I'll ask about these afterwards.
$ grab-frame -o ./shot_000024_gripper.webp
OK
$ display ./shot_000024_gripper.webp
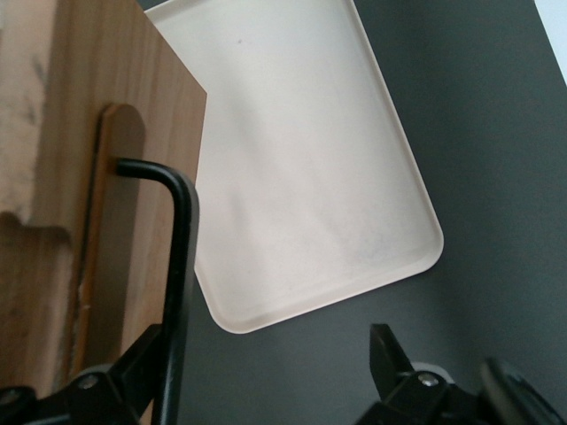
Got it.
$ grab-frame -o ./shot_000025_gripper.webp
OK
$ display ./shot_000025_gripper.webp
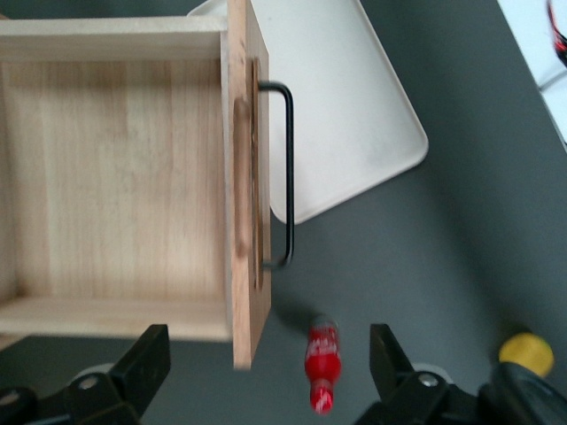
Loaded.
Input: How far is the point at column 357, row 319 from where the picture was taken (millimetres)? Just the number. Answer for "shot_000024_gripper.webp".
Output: 382
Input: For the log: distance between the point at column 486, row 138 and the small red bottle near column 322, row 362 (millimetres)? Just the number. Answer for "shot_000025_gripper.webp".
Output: 415
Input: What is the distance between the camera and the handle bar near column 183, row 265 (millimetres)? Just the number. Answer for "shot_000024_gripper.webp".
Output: 129
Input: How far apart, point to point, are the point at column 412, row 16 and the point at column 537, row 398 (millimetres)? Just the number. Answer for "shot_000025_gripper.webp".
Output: 562
